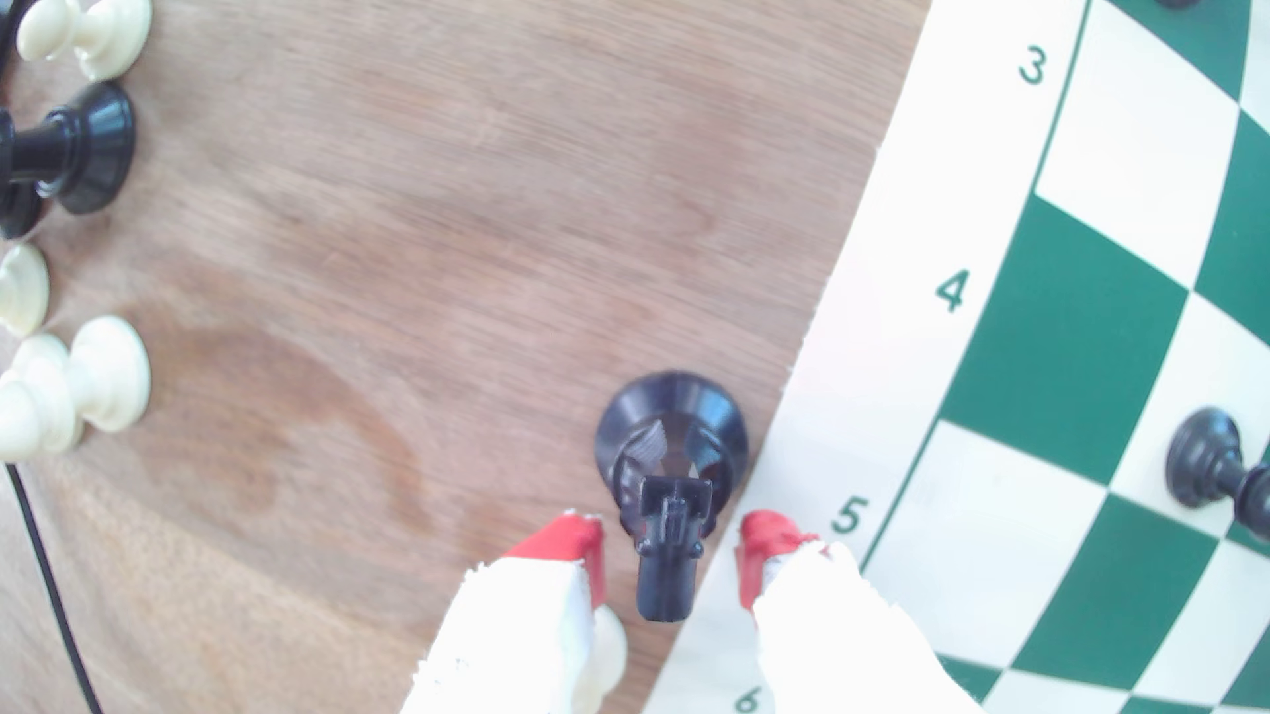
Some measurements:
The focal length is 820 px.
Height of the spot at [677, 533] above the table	2.6 cm
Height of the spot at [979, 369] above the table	0.0 cm
